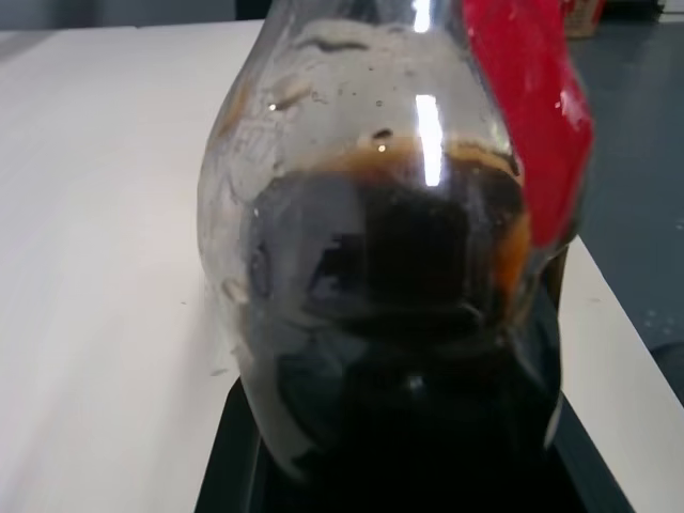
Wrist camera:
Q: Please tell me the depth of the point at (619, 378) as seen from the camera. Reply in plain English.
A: Estimated at 6.5 inches.
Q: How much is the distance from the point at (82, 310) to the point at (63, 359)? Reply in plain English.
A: Somewhere around 1.1 inches.
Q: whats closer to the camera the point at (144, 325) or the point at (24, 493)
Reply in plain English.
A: It's the point at (24, 493).
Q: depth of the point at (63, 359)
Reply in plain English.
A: Its depth is about 7.2 inches.
